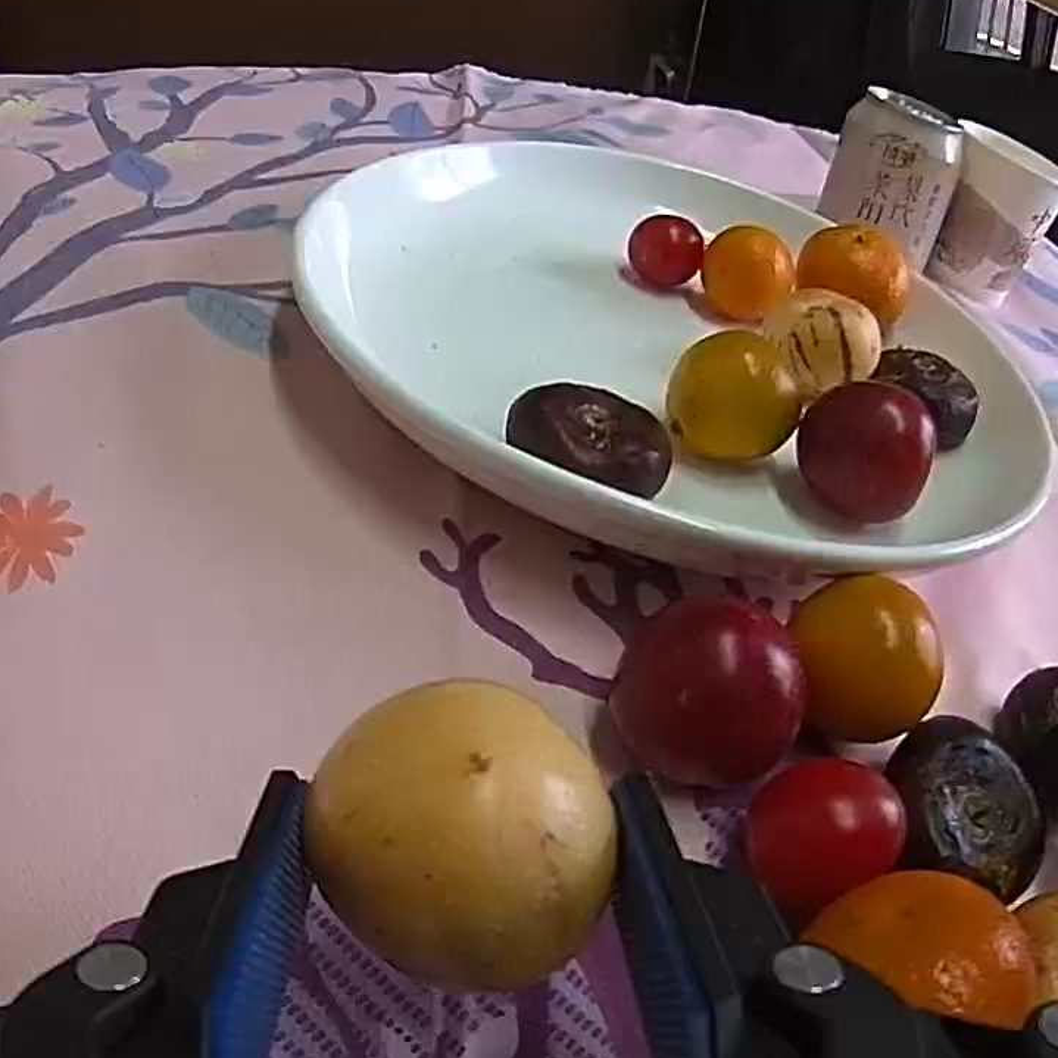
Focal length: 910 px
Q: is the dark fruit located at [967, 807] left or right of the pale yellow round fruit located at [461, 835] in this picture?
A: right
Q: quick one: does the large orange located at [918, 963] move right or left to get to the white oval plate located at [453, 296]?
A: left
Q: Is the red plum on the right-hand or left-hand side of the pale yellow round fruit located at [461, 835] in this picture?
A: right
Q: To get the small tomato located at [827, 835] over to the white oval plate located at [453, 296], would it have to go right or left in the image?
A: left
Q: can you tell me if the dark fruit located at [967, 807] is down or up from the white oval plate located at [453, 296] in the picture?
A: down
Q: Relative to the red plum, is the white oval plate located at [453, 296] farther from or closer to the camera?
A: farther
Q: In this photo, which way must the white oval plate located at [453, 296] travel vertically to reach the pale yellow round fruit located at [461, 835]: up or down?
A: down
